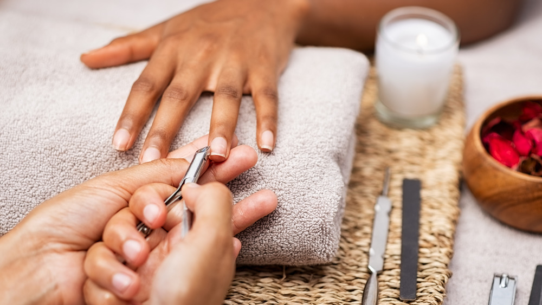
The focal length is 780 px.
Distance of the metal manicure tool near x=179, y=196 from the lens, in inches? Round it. Maybe 20 inches.
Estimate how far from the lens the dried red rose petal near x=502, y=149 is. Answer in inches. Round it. I'd estimate 23 inches.
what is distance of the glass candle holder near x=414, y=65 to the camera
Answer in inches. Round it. 25 inches or so.
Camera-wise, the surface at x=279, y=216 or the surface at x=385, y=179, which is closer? It's the surface at x=279, y=216.
